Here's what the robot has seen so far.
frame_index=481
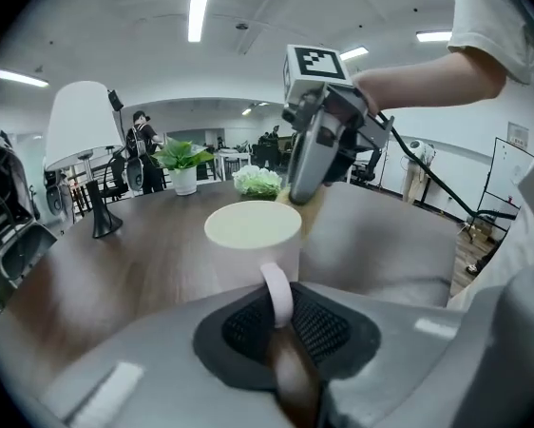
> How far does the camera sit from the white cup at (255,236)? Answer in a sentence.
The white cup at (255,236) has a depth from the camera of 10.8cm.
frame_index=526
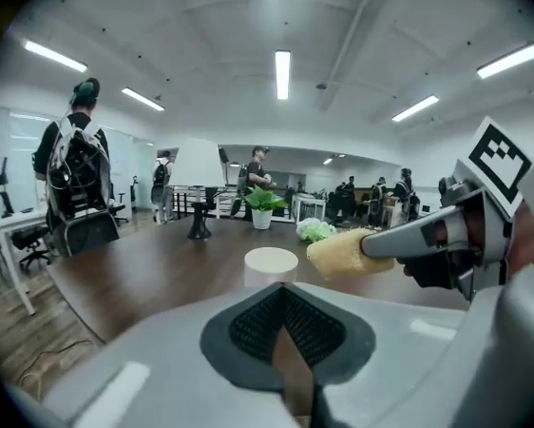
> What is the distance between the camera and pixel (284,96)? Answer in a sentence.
The distance between the lens and pixel (284,96) is 228.9cm.
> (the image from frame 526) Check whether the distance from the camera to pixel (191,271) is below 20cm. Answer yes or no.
No
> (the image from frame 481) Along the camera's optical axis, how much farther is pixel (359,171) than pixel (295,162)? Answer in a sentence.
Depth-wise, pixel (359,171) exceeds pixel (295,162) by 267.6cm.
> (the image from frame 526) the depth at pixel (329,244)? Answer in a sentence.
Pixel (329,244) is at a depth of 16.6cm.
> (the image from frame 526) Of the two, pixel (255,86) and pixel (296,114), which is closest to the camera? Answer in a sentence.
Of pixel (255,86) and pixel (296,114), the one in front from the camera's view is pixel (255,86).
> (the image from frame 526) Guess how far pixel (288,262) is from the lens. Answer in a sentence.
The camera is separated from pixel (288,262) by 19.7cm.
